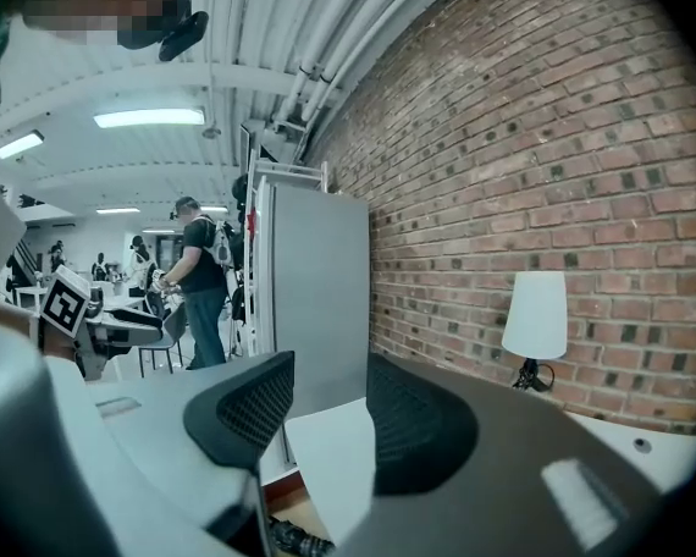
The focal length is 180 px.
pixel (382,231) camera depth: 95.1cm
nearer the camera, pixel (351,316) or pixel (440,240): pixel (440,240)
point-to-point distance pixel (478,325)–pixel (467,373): 18.4cm
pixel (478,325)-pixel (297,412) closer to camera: pixel (478,325)
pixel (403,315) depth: 86.1cm
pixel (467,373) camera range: 58.8cm
